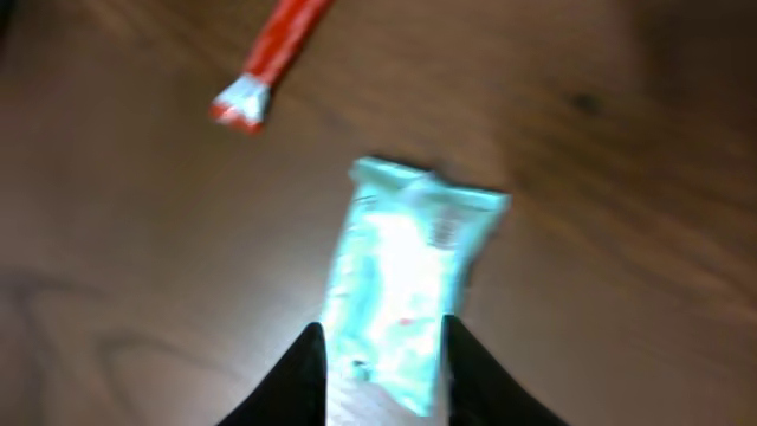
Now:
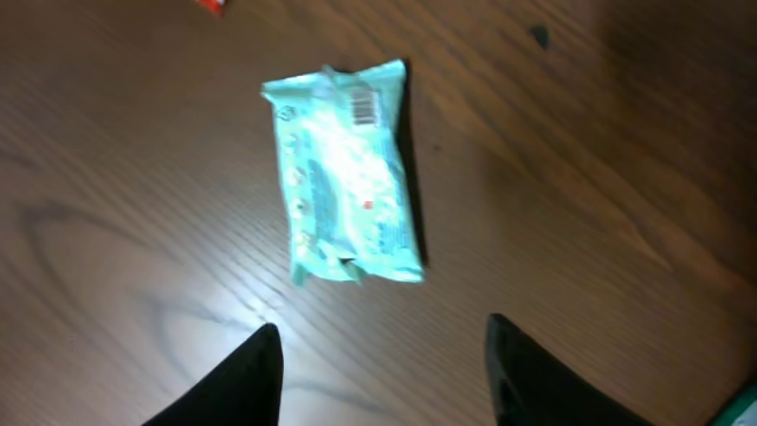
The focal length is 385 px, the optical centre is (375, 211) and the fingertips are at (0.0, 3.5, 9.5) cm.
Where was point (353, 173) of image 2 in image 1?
[405, 288]
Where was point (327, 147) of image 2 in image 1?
[389, 252]
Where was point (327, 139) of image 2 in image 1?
[393, 244]
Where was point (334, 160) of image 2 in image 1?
[390, 267]
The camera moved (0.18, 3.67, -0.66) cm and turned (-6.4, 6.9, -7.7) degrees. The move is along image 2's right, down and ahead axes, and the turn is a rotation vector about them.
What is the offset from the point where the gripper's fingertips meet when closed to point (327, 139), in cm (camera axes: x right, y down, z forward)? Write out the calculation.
Match in image 1: (393, 244)
Lens distortion: small
Corrected for the turn = (393, 244) rotated by (6.4, -6.9, 7.7) degrees = (345, 200)
Parallax in y = 200 - 139 = 61 px
Pixels from centre = 200 - 211 = -11 px
Depth = (focal length × move down - pixels from centre × move ahead) / parallax = (385 × 3.67 - (-11) × (-0.66)) / 61 = (1412.95 - 7.26) / 61 = 1405.69 / 61 = 23.0 cm
Right of the camera = (x - centre x) × depth / focal length = (327 - 375) × 23.0 / 385 = -2.9 cm
Down from the camera = (y - centre y) × depth / focal length = (139 - 211) × 23.0 / 385 = -4.3 cm
Offset = (right, down, depth) - fingertips = (-2.9, -4.3, 23.0) - (0.0, 3.5, 9.5) = (-2.9, -7.8, 13.5) cm
Is that point where the fingertips would close? no
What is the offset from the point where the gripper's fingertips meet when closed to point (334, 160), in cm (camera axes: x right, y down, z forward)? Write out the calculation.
Match in image 1: (390, 267)
Lens distortion: small
Corrected for the turn = (390, 267) rotated by (6.4, -6.9, 7.7) degrees = (339, 222)
Parallax in y = 222 - 160 = 62 px
Pixels from centre = 222 - 211 = 11 px
Depth = (focal length × move down - pixels from centre × move ahead) / parallax = (385 × 3.67 - 11 × (-0.66)) / 62 = (1412.95 - (-7.26)) / 62 = 1420.21 / 62 = 22.9 cm
Right of the camera = (x - centre x) × depth / focal length = (334 - 375) × 22.9 / 385 = -2.4 cm
Down from the camera = (y - centre y) × depth / focal length = (160 - 211) × 22.9 / 385 = -3.0 cm
Offset = (right, down, depth) - fingertips = (-2.4, -3.0, 22.9) - (0.0, 3.5, 9.5) = (-2.4, -6.5, 13.4) cm
Is that point where the fingertips would close? no
